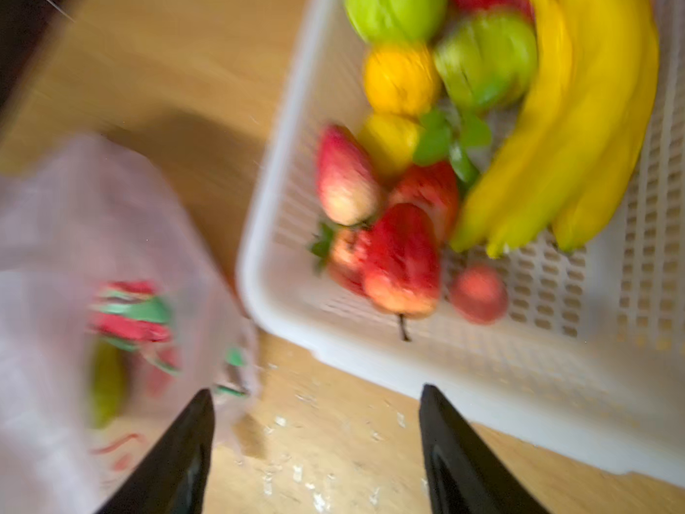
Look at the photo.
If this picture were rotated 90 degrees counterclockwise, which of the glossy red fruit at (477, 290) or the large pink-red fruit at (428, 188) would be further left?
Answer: The large pink-red fruit
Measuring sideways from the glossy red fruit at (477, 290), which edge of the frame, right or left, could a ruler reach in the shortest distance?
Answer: Right
